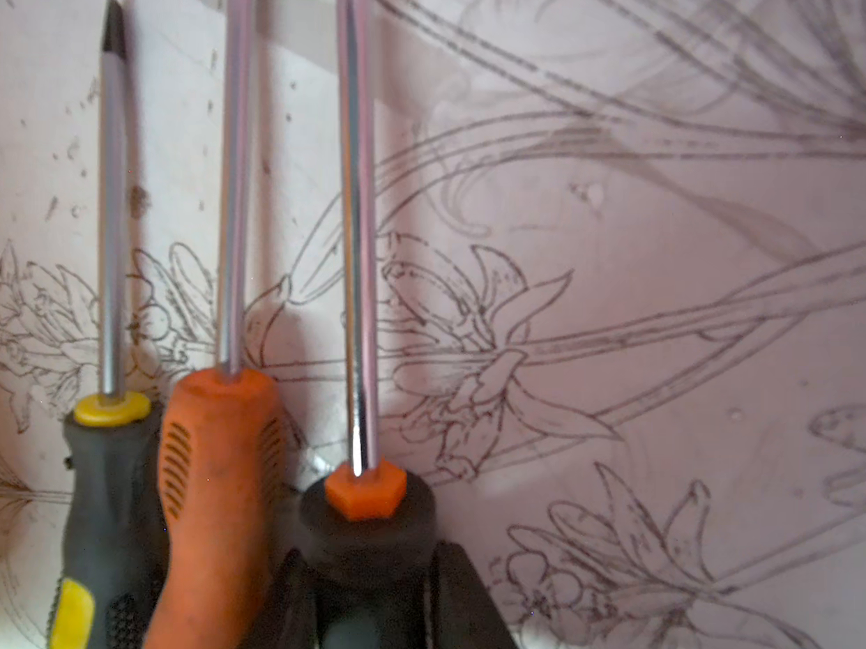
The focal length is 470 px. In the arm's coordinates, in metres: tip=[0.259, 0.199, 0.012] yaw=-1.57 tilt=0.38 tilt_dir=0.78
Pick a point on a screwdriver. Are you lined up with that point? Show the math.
Screwdriver: at (113, 578)
Going straight down, the gripper lands at: (376, 576)
Offset right in the picture ≈ -0.054 m
Offset up in the picture ≈ -0.003 m
Picture right, in the arm's axes = (cos(yaw), sin(yaw)) = (cos(-1.57), sin(-1.57)) = (0.001, -1.000)
Picture up, in the arm's axes = (-sin(yaw), cos(yaw)) = (1.000, 0.001)
Move = offset right × picture right + offset up × picture up = -0.054 × (0.001, -1.000) + (-0.003) × (1.000, 0.001) = (-0.003, 0.054) m
Target = tip + move = (0.259, 0.199) + (-0.003, 0.054) = (0.256, 0.253) m
Distance to move = √((-0.003)² + 0.054²) = 0.054 m
Lined up (within 0.02 m)? 0.054 ≥ 0.02, so no
